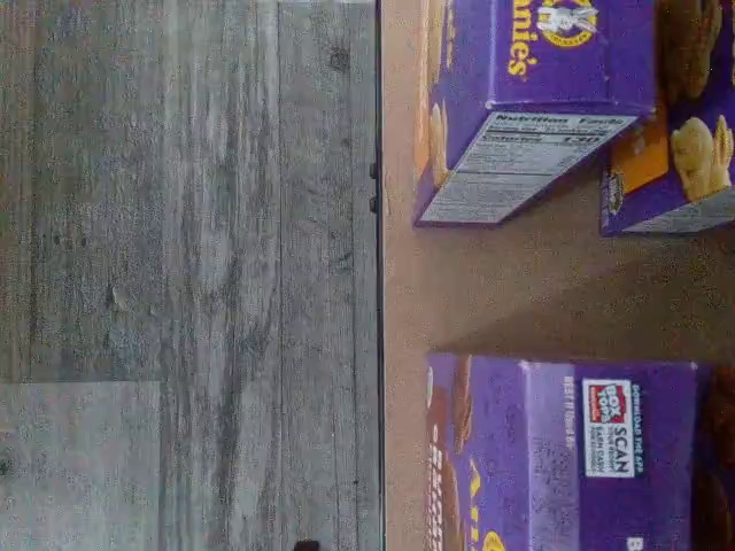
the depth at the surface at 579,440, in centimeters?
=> Around 17.9 centimeters.
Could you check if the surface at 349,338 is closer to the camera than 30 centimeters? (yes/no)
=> No.
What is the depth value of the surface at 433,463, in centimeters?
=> Around 32.7 centimeters.
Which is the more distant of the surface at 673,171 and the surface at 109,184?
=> The surface at 109,184.
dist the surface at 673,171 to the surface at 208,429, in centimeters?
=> Around 30.6 centimeters.
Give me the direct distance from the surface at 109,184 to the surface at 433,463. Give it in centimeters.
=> Around 27.6 centimeters.
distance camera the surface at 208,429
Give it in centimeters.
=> Around 43.9 centimeters.
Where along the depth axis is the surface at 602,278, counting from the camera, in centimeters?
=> Around 39.0 centimeters.
